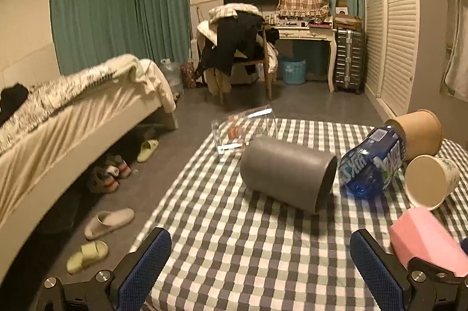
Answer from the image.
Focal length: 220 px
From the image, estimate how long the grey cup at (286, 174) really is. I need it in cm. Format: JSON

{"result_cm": 12}

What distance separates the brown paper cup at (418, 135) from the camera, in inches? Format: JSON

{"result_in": 11}

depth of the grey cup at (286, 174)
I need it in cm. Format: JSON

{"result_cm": 22}

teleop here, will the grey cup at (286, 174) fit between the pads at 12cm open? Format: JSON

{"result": true}

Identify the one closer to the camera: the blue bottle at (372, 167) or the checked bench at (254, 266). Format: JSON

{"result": "checked bench"}

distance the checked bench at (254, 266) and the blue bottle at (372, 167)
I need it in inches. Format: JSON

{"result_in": 7}

